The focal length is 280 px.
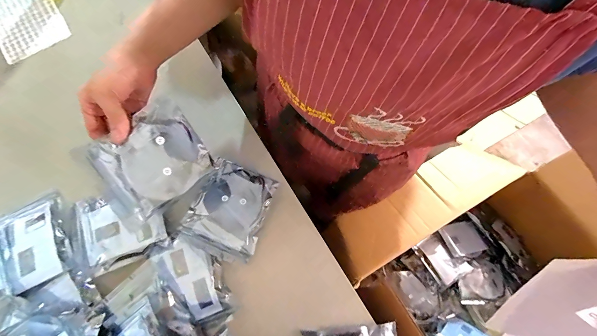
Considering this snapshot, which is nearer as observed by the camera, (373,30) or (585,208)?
(373,30)

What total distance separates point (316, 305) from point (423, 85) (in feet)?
1.197

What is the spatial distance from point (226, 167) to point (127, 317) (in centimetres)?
26.0

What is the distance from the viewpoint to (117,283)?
42.6 cm

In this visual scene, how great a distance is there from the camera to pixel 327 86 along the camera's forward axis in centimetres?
25.5

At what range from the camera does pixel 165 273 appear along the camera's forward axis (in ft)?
1.413

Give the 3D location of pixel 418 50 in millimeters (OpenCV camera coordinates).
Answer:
(87, -85, 202)

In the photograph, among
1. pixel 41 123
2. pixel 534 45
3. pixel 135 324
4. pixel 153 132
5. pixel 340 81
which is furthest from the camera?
pixel 41 123

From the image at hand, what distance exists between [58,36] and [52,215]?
0.361m

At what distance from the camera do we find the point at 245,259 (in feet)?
1.458

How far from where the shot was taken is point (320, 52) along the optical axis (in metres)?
0.227

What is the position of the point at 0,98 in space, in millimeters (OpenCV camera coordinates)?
(-556, -129, 520)

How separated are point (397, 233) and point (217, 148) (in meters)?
0.440

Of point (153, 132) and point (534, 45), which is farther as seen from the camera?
point (153, 132)

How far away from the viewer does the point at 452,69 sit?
204 millimetres

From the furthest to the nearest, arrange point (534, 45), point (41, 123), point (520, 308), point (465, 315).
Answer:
point (465, 315)
point (41, 123)
point (520, 308)
point (534, 45)

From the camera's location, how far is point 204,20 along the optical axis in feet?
1.284

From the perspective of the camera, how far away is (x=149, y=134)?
0.357 meters

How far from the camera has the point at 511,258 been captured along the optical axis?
2.394ft

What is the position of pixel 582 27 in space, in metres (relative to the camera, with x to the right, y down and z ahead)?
(0.169, -0.083, 0.166)

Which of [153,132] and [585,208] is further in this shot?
[585,208]

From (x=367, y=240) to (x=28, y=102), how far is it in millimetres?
758

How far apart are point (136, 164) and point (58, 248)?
0.223 metres
